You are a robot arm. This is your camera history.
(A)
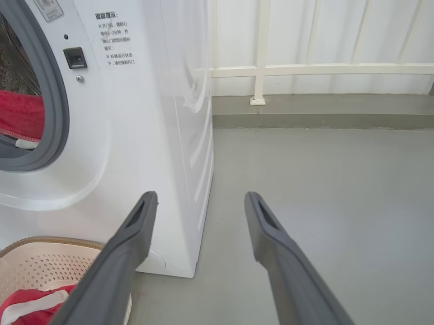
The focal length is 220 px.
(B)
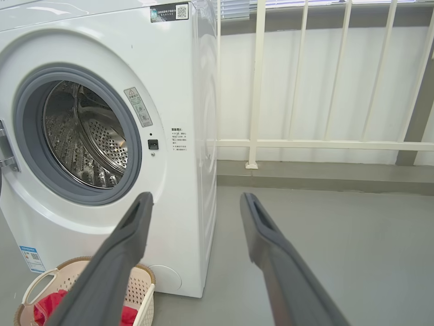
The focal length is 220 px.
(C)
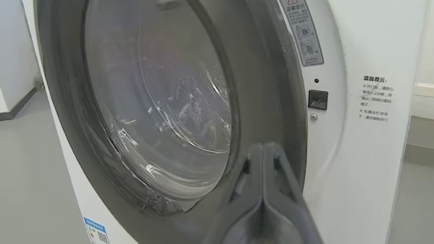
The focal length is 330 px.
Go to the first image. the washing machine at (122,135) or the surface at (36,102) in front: the washing machine at (122,135)
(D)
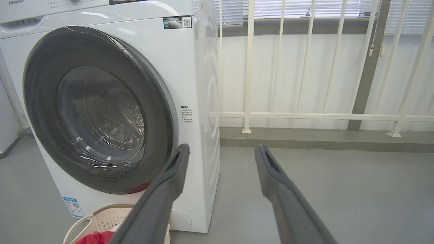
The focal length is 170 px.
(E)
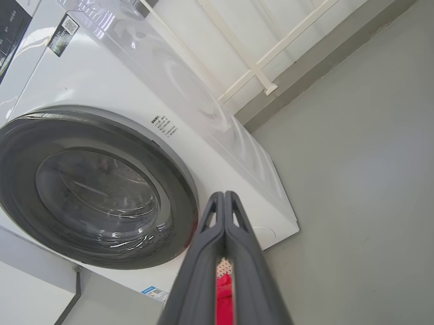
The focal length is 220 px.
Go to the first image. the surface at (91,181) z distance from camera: 32 centimetres
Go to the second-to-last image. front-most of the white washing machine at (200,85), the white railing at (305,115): the white washing machine
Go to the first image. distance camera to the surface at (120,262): 6 centimetres
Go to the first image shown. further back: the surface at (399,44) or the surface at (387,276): the surface at (399,44)
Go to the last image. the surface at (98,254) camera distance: 59 centimetres
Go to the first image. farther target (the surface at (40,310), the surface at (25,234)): the surface at (25,234)
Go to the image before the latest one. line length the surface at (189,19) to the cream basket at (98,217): 67 centimetres
